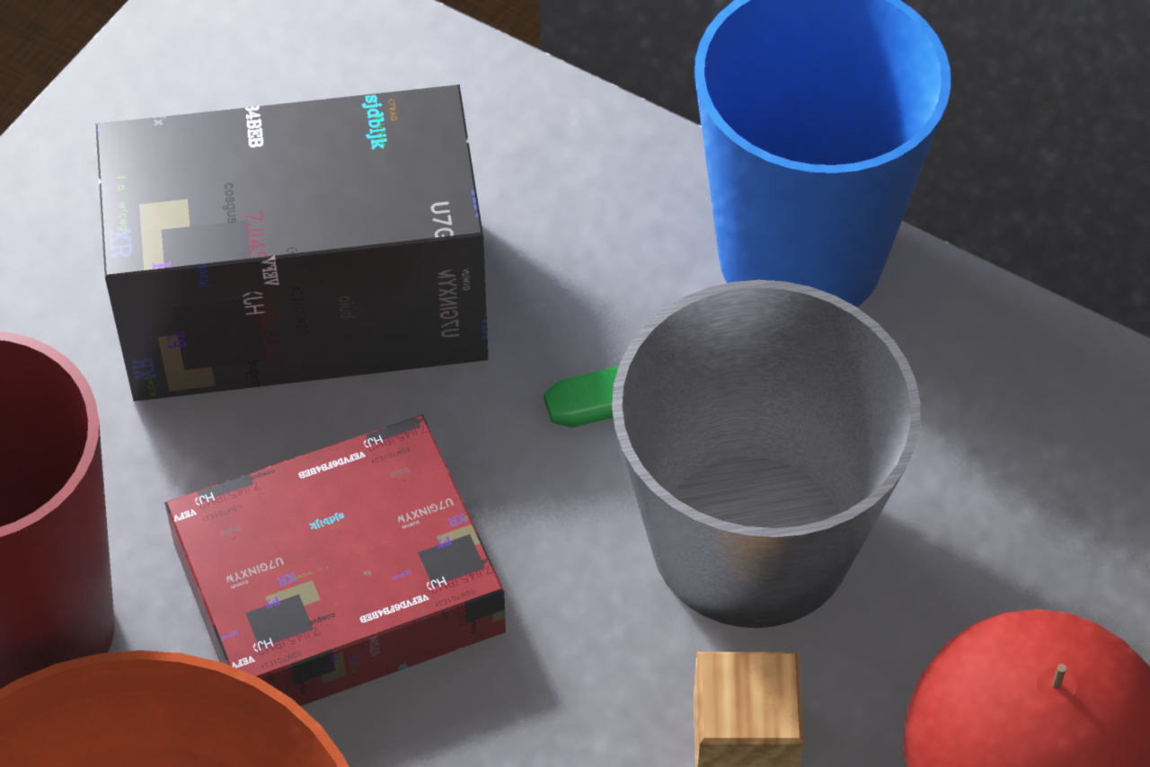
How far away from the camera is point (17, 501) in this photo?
33.70 inches

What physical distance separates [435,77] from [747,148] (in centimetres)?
18.0

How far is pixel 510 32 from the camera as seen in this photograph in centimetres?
226.1

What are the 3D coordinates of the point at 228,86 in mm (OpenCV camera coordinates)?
(-124, -107, 997)

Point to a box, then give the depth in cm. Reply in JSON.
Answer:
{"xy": [293, 242], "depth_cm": 87.0}

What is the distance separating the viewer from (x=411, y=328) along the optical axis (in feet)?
2.980

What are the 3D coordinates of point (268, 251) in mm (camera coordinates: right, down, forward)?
(-96, -41, 868)

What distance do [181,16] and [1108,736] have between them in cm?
44.4

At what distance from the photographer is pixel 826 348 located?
861 millimetres

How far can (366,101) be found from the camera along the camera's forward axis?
0.902 meters

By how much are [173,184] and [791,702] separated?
0.255 metres

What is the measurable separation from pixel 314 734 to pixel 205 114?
21.5 cm

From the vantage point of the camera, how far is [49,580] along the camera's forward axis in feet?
2.608

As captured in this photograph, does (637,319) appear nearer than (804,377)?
No

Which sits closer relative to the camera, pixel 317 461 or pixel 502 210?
pixel 317 461

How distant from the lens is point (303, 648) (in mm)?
838

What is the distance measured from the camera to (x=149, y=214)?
0.876 metres
